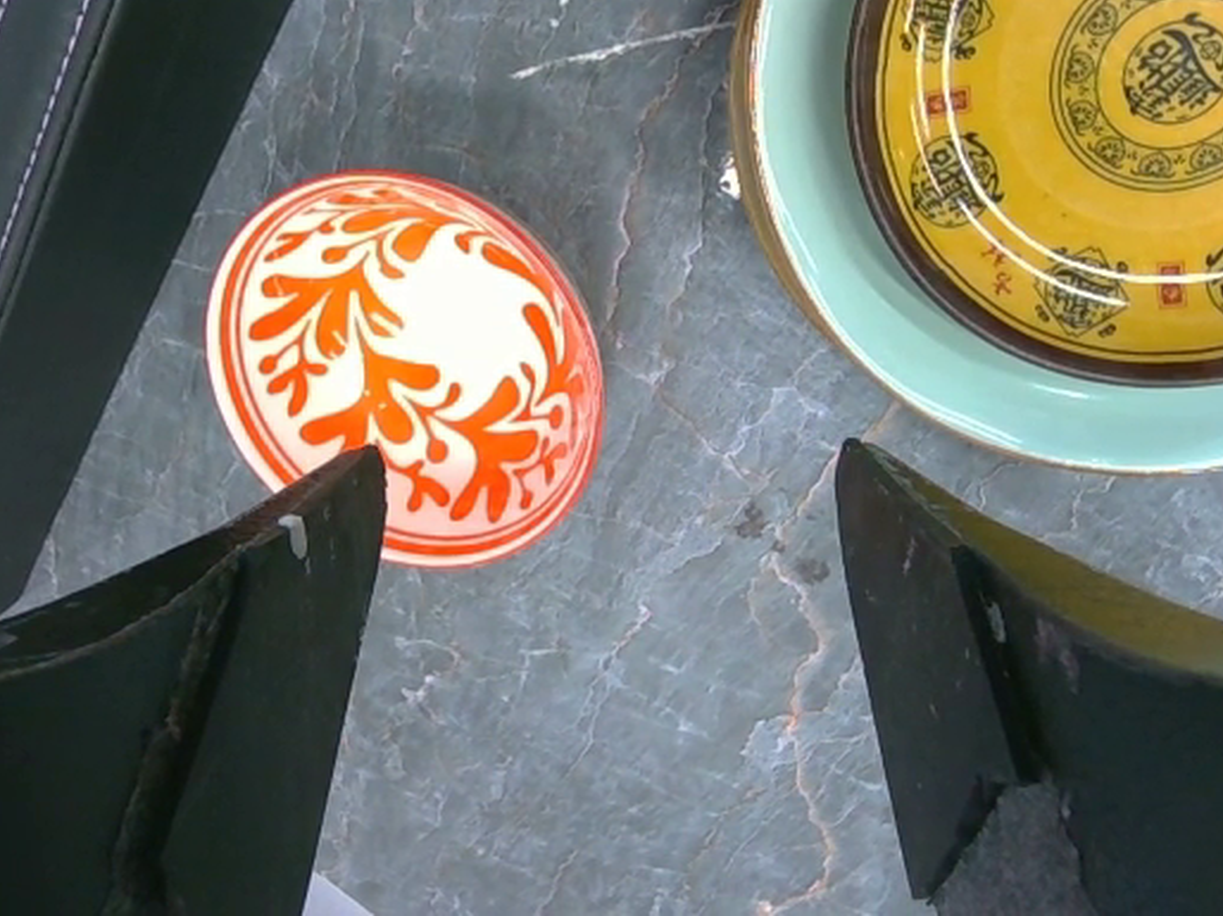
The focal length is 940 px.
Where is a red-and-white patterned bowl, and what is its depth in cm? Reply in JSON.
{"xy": [408, 365], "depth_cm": 29.9}
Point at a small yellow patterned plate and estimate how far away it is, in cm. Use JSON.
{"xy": [1140, 60], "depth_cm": 21.5}
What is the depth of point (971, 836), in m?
0.093
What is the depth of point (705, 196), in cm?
27.5
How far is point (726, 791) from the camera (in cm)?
35.4
